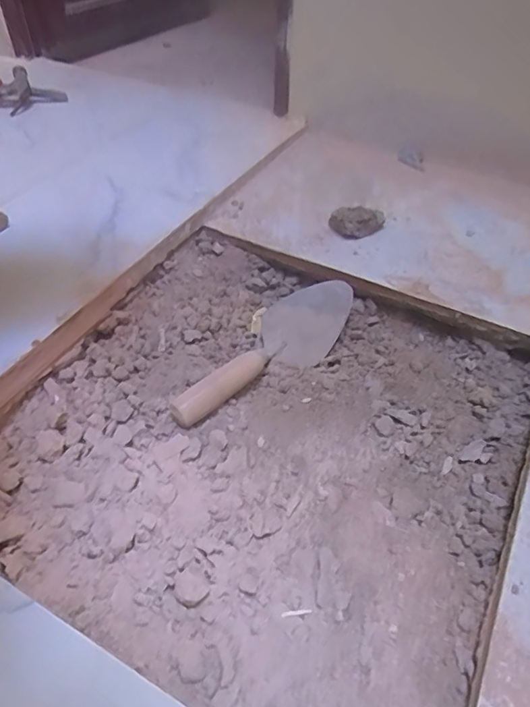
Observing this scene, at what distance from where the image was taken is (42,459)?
528mm

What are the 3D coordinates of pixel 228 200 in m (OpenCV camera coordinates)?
(-0.057, -0.240, 0.797)

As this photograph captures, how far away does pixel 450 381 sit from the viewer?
0.614 metres

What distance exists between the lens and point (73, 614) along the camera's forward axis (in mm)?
401

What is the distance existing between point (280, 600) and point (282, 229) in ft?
1.707

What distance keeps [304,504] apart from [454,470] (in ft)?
0.547

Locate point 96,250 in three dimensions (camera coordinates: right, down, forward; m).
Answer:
(-0.222, -0.135, 0.671)

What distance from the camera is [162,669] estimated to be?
0.387 meters

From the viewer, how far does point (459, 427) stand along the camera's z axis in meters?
0.559

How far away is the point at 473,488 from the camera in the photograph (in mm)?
522

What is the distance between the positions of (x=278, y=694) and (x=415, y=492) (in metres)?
0.221

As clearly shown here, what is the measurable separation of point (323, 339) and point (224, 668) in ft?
1.206

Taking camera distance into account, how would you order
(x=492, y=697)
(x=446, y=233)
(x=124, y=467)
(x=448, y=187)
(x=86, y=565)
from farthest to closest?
(x=448, y=187) → (x=446, y=233) → (x=124, y=467) → (x=86, y=565) → (x=492, y=697)

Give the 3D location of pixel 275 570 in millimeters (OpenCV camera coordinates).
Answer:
(9, 193, 453)

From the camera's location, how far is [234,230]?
0.744 m

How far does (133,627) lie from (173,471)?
0.463 feet

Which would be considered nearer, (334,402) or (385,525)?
(385,525)

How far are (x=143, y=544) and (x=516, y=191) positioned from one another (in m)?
0.725

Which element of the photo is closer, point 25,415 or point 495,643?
point 495,643

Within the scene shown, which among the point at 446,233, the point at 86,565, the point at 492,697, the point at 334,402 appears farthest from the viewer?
the point at 446,233

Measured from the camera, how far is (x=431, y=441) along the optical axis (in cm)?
54.8

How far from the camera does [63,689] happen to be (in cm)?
36.5

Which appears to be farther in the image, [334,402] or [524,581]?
[334,402]
